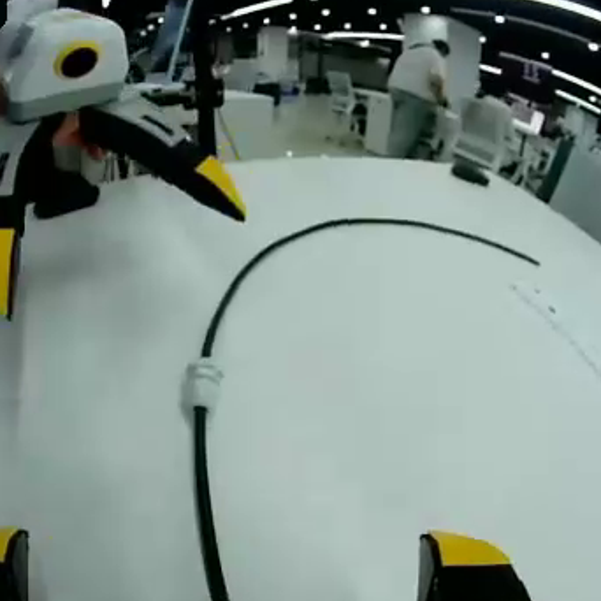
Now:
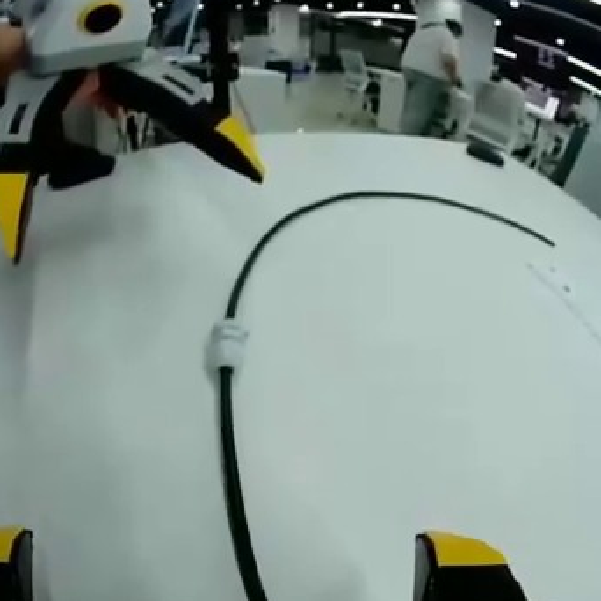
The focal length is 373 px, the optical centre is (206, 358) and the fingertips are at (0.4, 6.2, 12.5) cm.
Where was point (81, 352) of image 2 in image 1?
[64, 386]
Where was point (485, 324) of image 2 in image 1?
[469, 349]
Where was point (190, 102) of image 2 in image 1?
[170, 143]
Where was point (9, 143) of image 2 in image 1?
out of view
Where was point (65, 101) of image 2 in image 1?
[49, 138]
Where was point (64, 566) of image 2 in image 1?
[58, 579]
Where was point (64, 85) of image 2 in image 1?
[43, 129]
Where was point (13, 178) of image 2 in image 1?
out of view
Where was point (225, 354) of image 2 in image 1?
[199, 394]
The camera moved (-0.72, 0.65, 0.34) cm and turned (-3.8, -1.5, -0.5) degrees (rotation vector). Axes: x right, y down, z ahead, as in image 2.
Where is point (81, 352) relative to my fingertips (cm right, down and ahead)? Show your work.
In image 1: (64, 386)
Lens distortion: small
With the camera's turn undone = (64, 386) rotated by (3.8, 1.5, 0.5) degrees = (75, 360)
Disparity in y = 360 - 352 = 8 px, too small to triangulate
Depth by eye ~ 23.5 cm
Right of the camera ~ -8.2 cm
Down from the camera ~ -0.4 cm
From the fingertips = (right, down, depth) - fingertips = (-8.2, -0.4, 23.5) - (0.4, 6.2, 12.5) = (-8.6, -6.6, 11.0) cm
Is that point where the fingertips would close? no
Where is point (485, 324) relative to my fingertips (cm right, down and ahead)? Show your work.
In image 1: (469, 349)
Lens distortion: too large to triangulate
Depth by eye ~ 23.5 cm
Right of the camera ~ 22.1 cm
Down from the camera ~ -2.7 cm
From the fingertips = (right, down, depth) - fingertips = (22.1, -2.7, 23.5) - (0.4, 6.2, 12.5) = (21.7, -8.9, 11.0) cm
Is that point where the fingertips would close? no
